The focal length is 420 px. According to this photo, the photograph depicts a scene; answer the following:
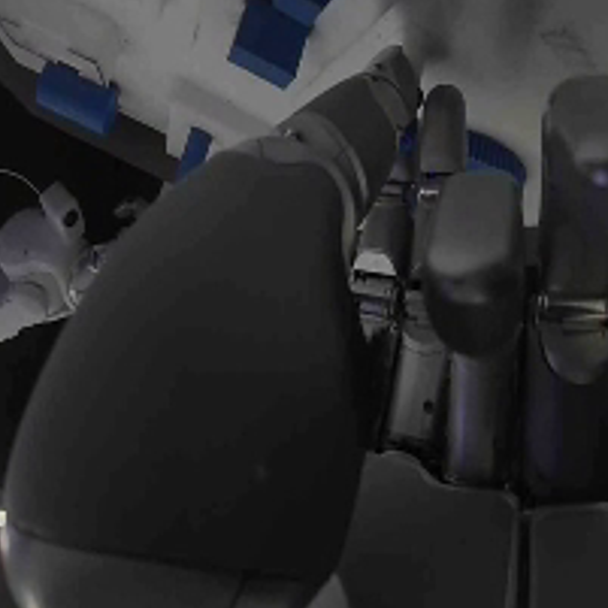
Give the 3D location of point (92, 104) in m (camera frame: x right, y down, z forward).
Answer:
(-0.156, -0.111, 0.258)

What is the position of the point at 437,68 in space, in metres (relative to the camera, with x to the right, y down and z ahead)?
(0.047, -0.065, 0.129)

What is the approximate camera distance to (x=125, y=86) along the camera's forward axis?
0.866 feet

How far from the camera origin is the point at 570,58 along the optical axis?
0.096 metres

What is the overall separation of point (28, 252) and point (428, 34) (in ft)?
1.520

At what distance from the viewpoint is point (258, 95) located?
20.1 cm

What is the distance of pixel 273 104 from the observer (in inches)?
8.07

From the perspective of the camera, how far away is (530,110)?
12.8 cm

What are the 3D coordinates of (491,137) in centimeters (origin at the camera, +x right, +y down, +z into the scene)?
(8.0, -5.4, 15.7)

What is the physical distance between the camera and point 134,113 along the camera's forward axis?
0.323 m

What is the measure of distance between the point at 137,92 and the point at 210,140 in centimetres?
7.5

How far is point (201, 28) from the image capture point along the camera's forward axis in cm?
13.9

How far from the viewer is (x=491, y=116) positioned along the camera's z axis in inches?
5.58

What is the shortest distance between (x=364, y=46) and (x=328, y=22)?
25 millimetres

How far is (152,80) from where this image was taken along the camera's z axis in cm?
23.5
